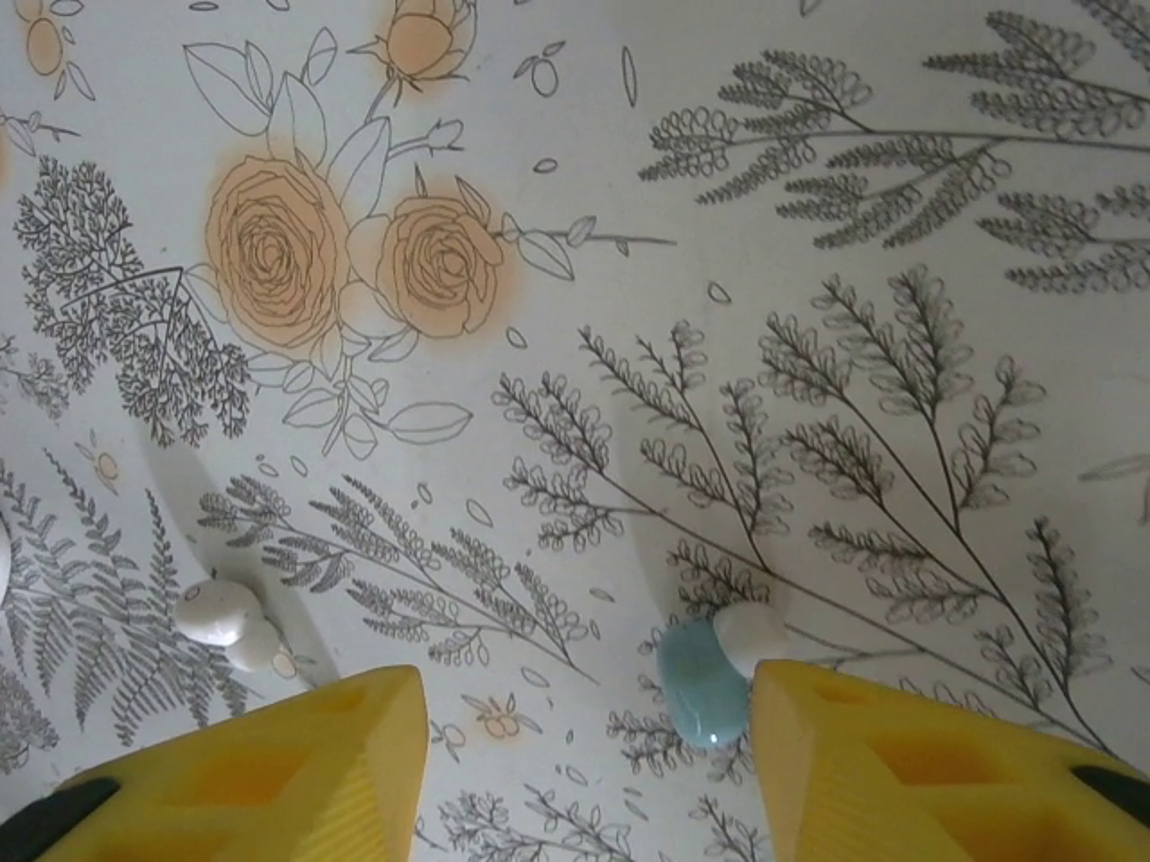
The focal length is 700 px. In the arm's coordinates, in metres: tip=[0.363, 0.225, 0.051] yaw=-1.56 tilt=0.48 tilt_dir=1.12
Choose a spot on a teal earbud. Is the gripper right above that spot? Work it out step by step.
Teal earbud: at (703, 692)
Spot straight below the gripper: (674, 582)
Offset right in the image: about 0.009 m
Offset up in the image: about -0.012 m
Image right, in the arm's axes = (cos(yaw), sin(yaw)) = (cos(-1.56), sin(-1.56)) = (0.011, -1.000)
Image up, in the arm's axes = (-sin(yaw), cos(yaw)) = (1.000, 0.011)
Move = offset right * image right + offset up * image up = 0.009 * (0.011, -1.000) + (-0.012) * (1.000, 0.011) = (-0.012, -0.009) m
Target = tip + move = (0.363, 0.225) + (-0.012, -0.009) = (0.351, 0.216) m
Length of the move = sqrt((-0.012)^2 + (-0.009)^2) = 0.015 m
Lined up (within 0.02 m)? 0.015 < 0.02, so yes
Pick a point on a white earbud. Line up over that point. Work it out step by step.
White earbud: at (223, 618)
Spot straight below the gripper: (674, 582)
Offset right in the image: about -0.108 m
Offset up in the image: about -0.024 m
Image right, in the arm's axes = (cos(yaw), sin(yaw)) = (cos(-1.56), sin(-1.56)) = (0.011, -1.000)
Image up, in the arm's axes = (-sin(yaw), cos(yaw)) = (1.000, 0.011)
Move = offset right * image right + offset up * image up = -0.108 * (0.011, -1.000) + (-0.024) * (1.000, 0.011) = (-0.025, 0.108) m
Target = tip + move = (0.363, 0.225) + (-0.025, 0.108) = (0.338, 0.333) m
Length of the move = sqrt((-0.025)^2 + 0.108^2) = 0.111 m
Already lined up (within 0.02 m)? 0.111 >= 0.02, so no
